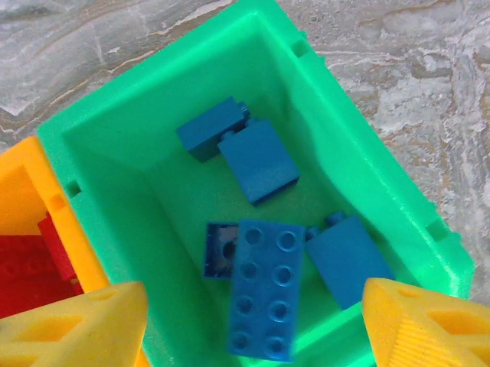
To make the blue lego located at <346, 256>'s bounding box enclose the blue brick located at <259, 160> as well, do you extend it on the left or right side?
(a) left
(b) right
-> a
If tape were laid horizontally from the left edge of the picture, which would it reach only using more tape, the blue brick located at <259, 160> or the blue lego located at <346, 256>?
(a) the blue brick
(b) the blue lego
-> b
